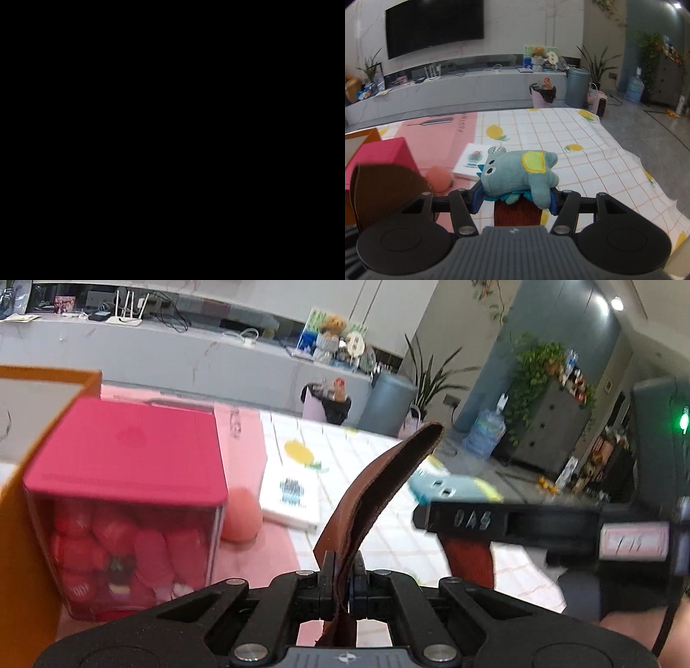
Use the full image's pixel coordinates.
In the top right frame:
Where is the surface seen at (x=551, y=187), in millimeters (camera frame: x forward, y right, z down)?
(114, 26, 31)

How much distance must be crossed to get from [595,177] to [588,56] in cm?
196.8

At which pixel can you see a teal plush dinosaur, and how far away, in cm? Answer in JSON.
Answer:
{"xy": [518, 172], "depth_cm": 11.7}

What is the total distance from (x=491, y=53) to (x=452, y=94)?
0.619 meters

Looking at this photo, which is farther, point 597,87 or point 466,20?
point 597,87

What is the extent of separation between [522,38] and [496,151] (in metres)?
1.805

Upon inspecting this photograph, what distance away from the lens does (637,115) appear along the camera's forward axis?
1549mm

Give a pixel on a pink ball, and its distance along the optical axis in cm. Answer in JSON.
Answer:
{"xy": [439, 179], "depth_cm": 26.4}

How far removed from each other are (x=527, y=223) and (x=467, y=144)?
0.968ft

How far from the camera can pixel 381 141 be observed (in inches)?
8.20

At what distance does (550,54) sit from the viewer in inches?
62.53

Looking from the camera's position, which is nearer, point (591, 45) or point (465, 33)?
point (465, 33)

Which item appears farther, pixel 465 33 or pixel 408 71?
pixel 408 71

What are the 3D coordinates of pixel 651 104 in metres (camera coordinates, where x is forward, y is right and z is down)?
(1.926, 2.268, -0.661)

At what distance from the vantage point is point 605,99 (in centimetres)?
127.5

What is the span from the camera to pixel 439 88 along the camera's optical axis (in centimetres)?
146.7

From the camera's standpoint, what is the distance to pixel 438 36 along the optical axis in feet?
4.164

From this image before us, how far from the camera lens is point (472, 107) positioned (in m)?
1.548

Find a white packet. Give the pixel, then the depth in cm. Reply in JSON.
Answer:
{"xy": [472, 161], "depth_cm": 32.5}

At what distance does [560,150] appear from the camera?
1.249 ft
